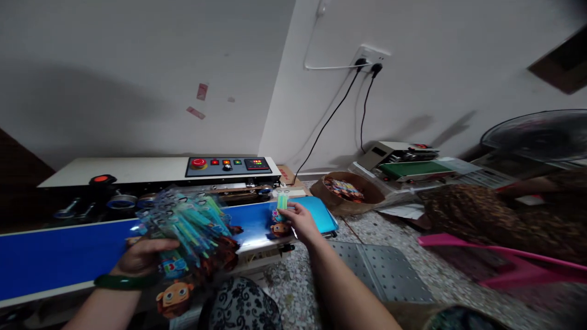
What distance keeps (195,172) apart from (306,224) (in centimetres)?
33.9

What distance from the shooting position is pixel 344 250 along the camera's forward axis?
2.425ft

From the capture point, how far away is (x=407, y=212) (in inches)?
46.09

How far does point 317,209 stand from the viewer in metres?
0.504

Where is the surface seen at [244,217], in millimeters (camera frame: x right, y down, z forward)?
(-150, 212, 423)

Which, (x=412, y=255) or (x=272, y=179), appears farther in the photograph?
(x=412, y=255)

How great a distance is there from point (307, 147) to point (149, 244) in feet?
2.970

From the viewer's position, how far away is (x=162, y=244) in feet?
0.550

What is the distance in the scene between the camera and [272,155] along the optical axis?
2.990ft

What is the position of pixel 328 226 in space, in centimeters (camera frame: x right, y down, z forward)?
(9.7, 24.3, 45.5)

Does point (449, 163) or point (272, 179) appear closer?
point (272, 179)

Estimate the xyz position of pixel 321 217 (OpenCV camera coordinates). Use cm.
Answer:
(8.2, 21.9, 47.7)

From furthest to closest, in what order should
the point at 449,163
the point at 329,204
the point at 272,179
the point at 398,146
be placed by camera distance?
the point at 449,163 > the point at 398,146 > the point at 329,204 > the point at 272,179

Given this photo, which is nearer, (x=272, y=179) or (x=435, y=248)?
(x=272, y=179)

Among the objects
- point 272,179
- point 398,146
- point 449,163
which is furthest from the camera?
point 449,163

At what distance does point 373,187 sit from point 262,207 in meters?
0.955

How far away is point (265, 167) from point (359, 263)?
728 millimetres

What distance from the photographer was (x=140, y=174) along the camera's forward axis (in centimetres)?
31.2

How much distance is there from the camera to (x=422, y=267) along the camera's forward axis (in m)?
0.951

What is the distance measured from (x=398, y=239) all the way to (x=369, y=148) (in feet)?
2.699

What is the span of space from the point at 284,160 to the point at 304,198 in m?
0.493

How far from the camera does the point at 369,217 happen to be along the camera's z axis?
1.174 metres

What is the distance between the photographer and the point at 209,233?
0.204 metres
